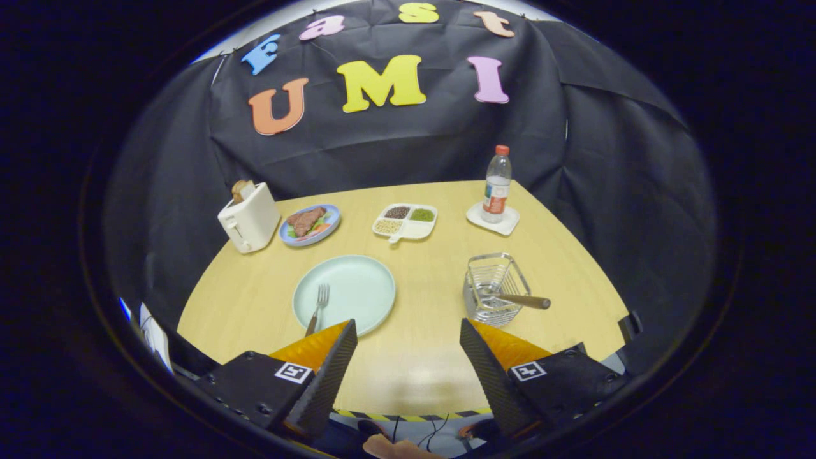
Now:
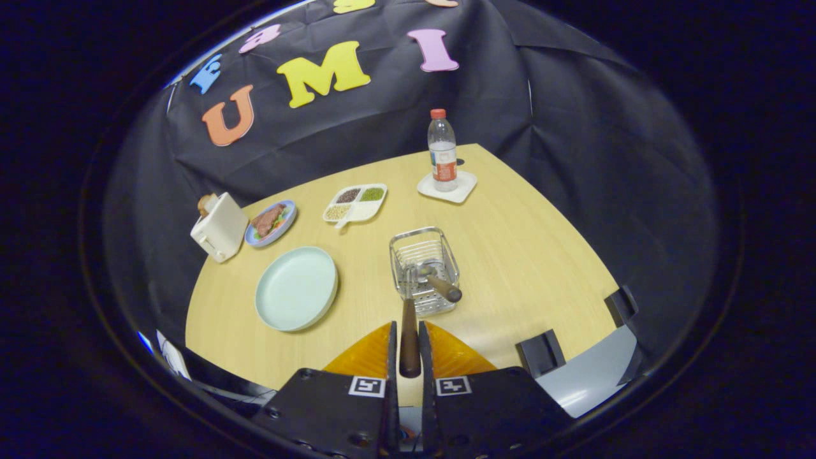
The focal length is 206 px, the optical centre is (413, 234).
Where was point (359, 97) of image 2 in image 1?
[412, 115]
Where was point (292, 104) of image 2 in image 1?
[345, 108]
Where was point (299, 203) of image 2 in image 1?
[342, 210]
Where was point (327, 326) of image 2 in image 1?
[378, 337]
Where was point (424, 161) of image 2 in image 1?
[469, 191]
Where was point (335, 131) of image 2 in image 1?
[384, 145]
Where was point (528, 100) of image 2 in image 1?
[564, 142]
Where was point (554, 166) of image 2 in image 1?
[578, 208]
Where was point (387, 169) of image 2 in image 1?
[434, 192]
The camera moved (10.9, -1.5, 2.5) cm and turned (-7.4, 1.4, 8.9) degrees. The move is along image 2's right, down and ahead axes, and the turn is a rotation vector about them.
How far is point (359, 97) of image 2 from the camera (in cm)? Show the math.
Match in image 1: (412, 115)
Lens distortion: too large to triangulate
Depth ≈ 64.0 cm
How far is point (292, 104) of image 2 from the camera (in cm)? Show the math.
Match in image 1: (345, 108)
Lens distortion: too large to triangulate
Depth ≈ 57.6 cm
